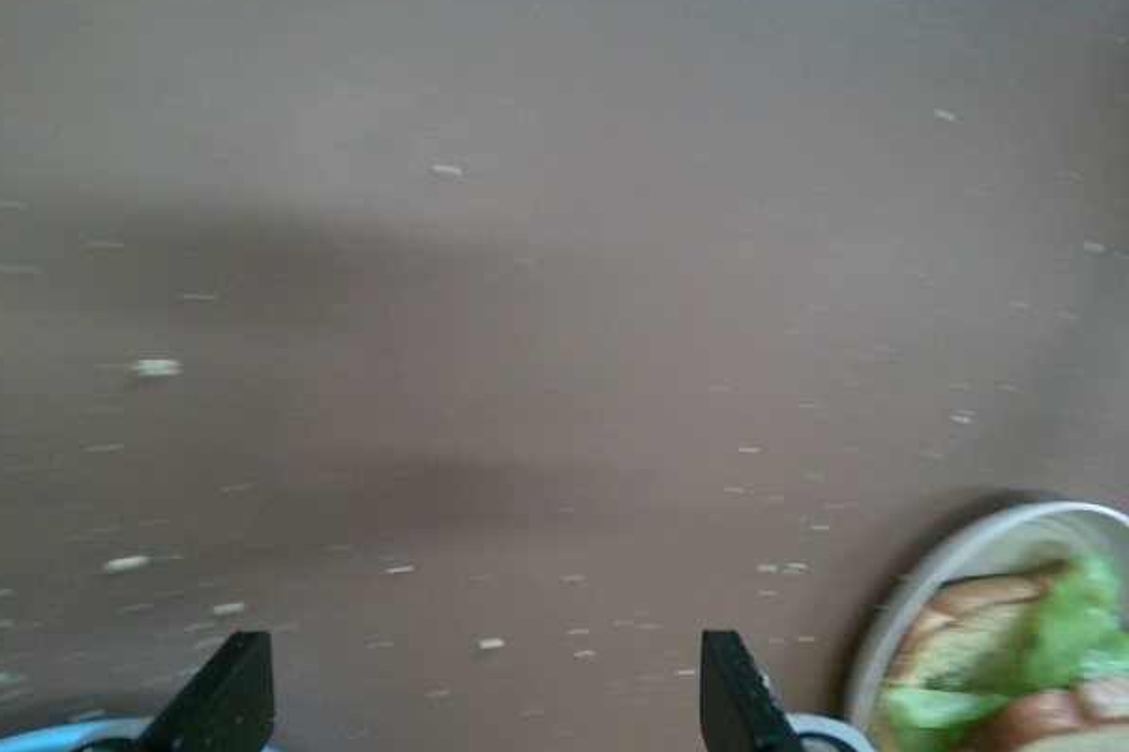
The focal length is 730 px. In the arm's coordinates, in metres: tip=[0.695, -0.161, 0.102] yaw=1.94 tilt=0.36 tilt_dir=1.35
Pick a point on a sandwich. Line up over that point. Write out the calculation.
Sandwich: at (1009, 668)
Spot straight below the gripper: (414, 459)
Gap right in the picture ≈ 0.276 m
Gap up in the picture ≈ -0.138 m
Picture right, in the arm's axes = (cos(yaw), sin(yaw)) = (cos(1.94), sin(1.94)) = (-0.361, 0.933)
Picture up, in the arm's axes = (-sin(yaw), cos(yaw)) = (-0.933, -0.361)
Move = gap right × picture right + gap up × picture up = 0.276 × (-0.361, 0.933) + (-0.138) × (-0.933, -0.361) = (0.029, 0.307) m
New position = tip + move = (0.695, -0.161) + (0.029, 0.307) = (0.724, 0.146) m
Length of the move = √(0.029² + 0.307²) = 0.308 m
Lined up to begin with (within 0.02 m)? 0.308 ≥ 0.02, so no
